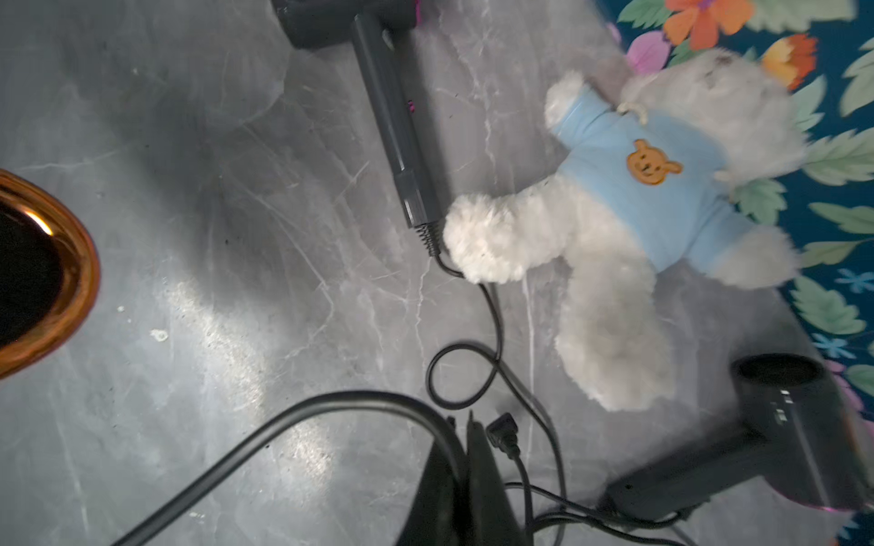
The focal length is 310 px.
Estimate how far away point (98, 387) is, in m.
0.256
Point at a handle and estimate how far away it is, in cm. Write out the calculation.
Location: (414, 184)
Endpoints: (377, 123), (409, 114)
Size in pixels = √((409 − 377)² + (123 − 114)²) = 33 px
Actual size ≈ 2.9 cm
Distance from the camera = focal length × actual size / size in pixels = 310 × 2.9 / 33 = 27.2 cm
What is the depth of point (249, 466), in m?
0.270
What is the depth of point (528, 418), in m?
0.309
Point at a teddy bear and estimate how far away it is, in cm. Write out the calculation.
Location: (632, 209)
Endpoints: (566, 292), (772, 78)
Size in pixels = √((772 − 566)² + (292 − 78)²) = 297 px
Actual size ≈ 21.9 cm
Distance from the camera = focal length × actual size / size in pixels = 310 × 21.9 / 297 = 22.9 cm
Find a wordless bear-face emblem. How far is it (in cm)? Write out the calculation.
Location: (651, 165)
Endpoints: (641, 182), (662, 150)
Size in pixels = √((662 − 641)² + (182 − 150)²) = 38 px
Actual size ≈ 3.0 cm
Distance from the camera = focal length × actual size / size in pixels = 310 × 3.0 / 38 = 24.5 cm
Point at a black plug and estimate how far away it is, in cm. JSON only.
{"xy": [502, 431], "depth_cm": 29.1}
